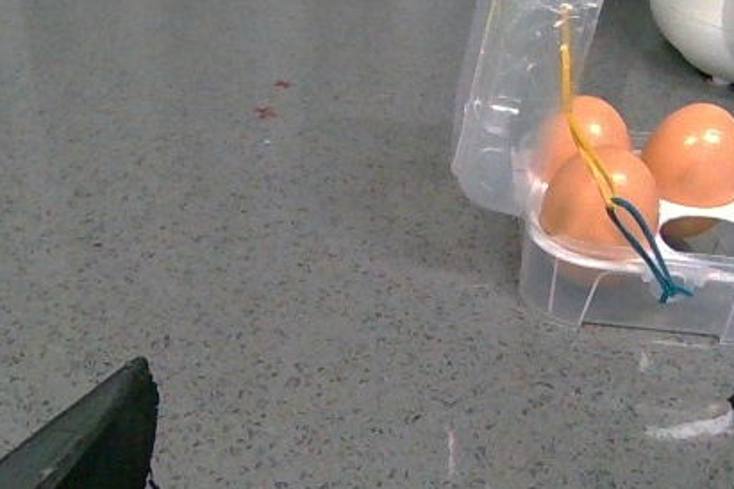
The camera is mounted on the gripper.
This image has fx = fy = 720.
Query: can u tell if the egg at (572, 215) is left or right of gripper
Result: Right.
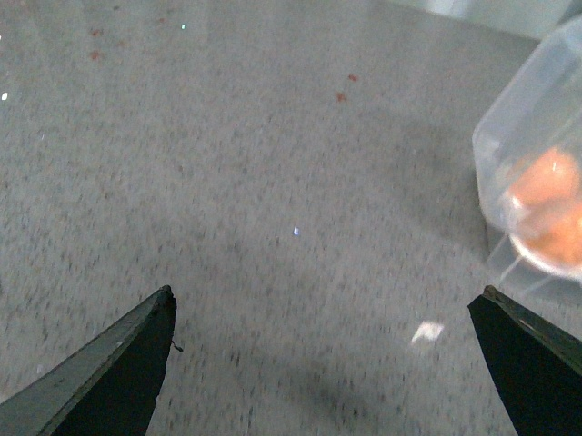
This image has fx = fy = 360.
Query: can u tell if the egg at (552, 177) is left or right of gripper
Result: Right.
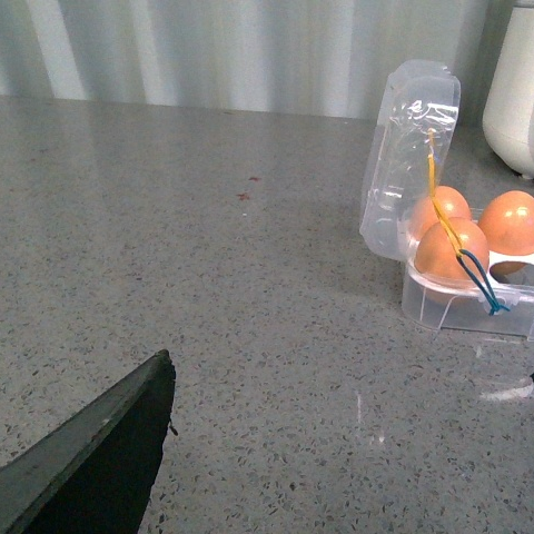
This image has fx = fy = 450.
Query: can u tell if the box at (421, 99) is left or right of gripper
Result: Right.
